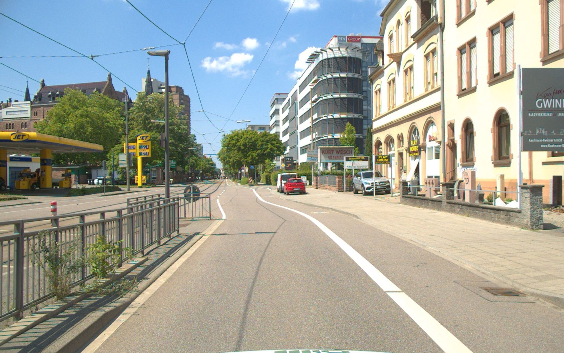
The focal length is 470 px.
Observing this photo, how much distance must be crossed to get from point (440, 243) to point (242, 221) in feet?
25.8

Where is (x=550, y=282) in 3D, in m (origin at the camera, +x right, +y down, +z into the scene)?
(3.71, 1.46, 6.67)

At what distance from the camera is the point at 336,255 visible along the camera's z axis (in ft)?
30.0

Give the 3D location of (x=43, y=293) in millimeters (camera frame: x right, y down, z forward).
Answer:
(-2691, 1261, 5236)

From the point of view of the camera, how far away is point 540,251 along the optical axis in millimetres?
8856

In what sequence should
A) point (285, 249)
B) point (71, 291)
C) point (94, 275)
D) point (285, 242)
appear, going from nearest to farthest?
point (71, 291) < point (94, 275) < point (285, 249) < point (285, 242)

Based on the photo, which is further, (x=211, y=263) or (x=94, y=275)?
(x=211, y=263)

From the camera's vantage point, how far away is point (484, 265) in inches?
321

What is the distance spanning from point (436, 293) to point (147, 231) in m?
5.74

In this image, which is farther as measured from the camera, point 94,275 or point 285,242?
point 285,242

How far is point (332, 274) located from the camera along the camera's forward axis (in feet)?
24.5

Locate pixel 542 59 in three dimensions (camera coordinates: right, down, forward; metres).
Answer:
(8.86, -3.77, 16.44)

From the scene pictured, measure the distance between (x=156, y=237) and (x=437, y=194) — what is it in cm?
1463

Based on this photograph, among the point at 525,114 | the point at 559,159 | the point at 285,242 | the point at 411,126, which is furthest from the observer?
the point at 411,126

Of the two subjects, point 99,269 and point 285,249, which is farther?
point 285,249

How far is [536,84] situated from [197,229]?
1035 cm

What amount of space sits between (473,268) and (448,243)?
2506 millimetres

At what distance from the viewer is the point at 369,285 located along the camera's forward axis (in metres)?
6.65

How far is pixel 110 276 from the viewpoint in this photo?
6577 mm

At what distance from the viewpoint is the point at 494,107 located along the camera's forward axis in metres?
19.9

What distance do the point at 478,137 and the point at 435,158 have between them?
592 cm

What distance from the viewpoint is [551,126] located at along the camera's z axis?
13.3 meters

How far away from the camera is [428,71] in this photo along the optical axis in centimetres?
2785
